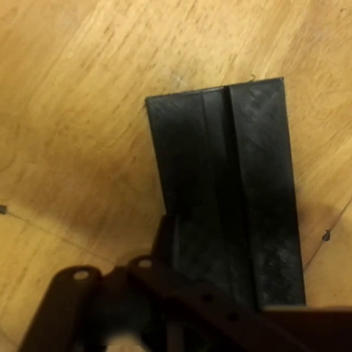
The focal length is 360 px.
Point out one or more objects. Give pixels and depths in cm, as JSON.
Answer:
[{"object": "wooden table", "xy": [65, 112], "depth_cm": 17.3}]

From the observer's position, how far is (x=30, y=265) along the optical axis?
0.187m

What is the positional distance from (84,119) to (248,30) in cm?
8.8

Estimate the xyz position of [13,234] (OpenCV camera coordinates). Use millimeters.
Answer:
(-79, 29, 183)

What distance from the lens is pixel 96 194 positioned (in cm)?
18.1

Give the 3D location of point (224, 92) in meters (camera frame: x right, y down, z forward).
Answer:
(0.023, -0.039, 0.165)

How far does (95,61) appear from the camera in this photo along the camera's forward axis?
16.9 centimetres

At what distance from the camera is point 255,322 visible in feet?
0.263

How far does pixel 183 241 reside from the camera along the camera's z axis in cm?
17.5

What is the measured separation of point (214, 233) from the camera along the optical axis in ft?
0.575

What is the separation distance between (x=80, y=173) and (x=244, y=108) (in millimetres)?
84

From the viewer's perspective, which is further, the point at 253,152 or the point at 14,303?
the point at 14,303

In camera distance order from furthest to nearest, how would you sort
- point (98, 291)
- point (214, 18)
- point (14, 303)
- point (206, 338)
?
point (14, 303)
point (214, 18)
point (98, 291)
point (206, 338)

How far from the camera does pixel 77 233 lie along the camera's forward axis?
184 mm

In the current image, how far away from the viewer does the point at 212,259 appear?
0.178m

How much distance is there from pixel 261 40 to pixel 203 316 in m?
0.134

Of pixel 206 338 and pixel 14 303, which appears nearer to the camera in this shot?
pixel 206 338

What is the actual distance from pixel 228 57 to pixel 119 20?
0.052 metres
